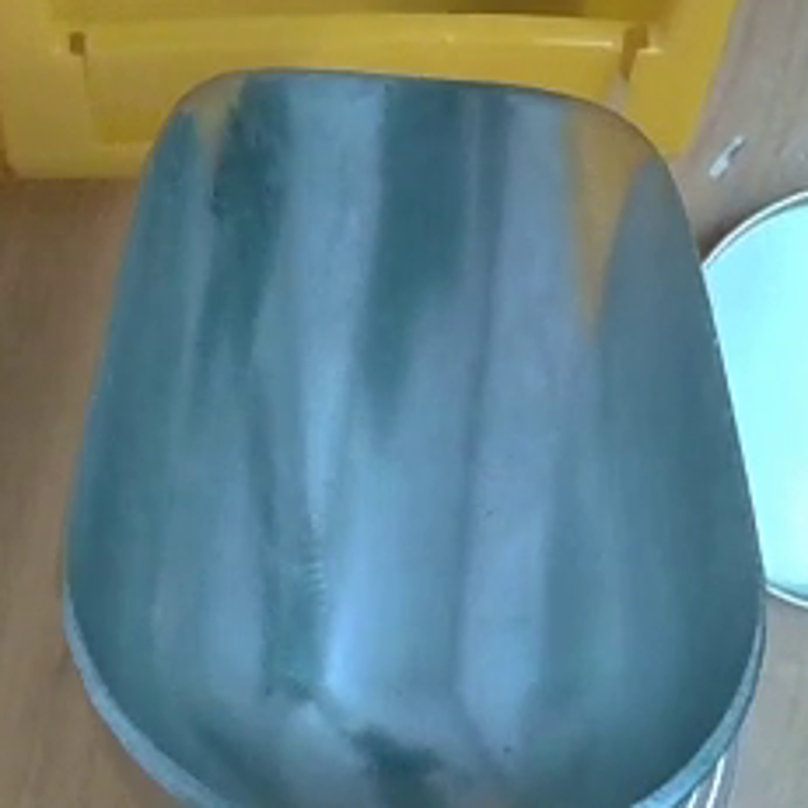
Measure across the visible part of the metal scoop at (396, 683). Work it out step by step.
Real size ≈ 5.2 cm
Edge pixels: (78, 662), (745, 707)
Size in the image = √((745 − 78)² + (707 − 662)²) = 669 px
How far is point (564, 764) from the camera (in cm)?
10.8
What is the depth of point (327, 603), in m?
0.116
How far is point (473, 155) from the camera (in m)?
0.140
